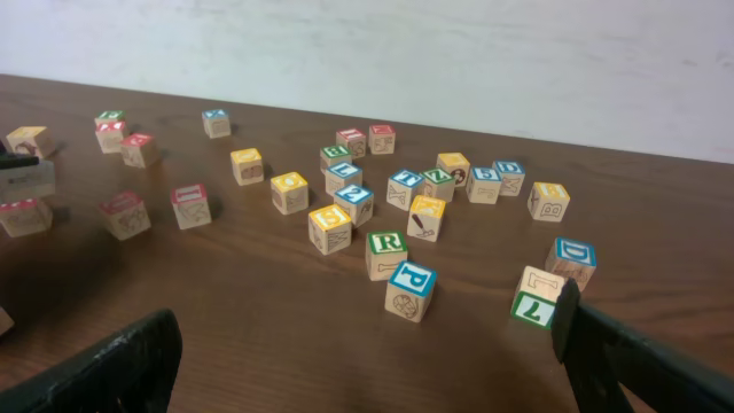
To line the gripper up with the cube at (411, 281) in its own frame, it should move 35 millimeters to the right and 97 millimeters down.
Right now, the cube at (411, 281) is 189 millimeters from the gripper tips.
